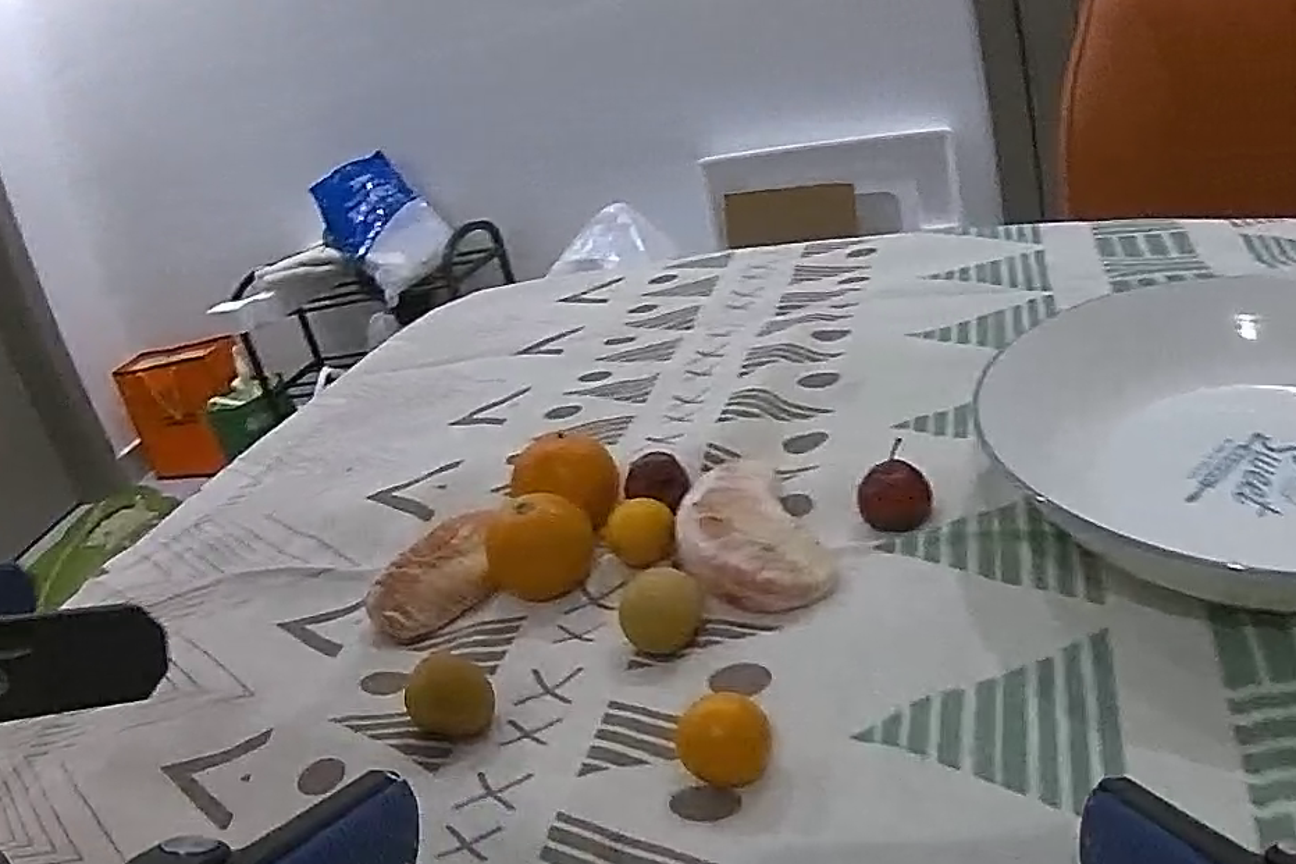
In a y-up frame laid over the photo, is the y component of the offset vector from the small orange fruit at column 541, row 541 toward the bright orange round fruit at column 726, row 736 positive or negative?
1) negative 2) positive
1
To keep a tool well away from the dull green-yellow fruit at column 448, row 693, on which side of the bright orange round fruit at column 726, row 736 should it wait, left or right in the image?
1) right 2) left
1
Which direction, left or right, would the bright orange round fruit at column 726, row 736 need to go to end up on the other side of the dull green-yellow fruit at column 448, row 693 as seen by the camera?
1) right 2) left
2
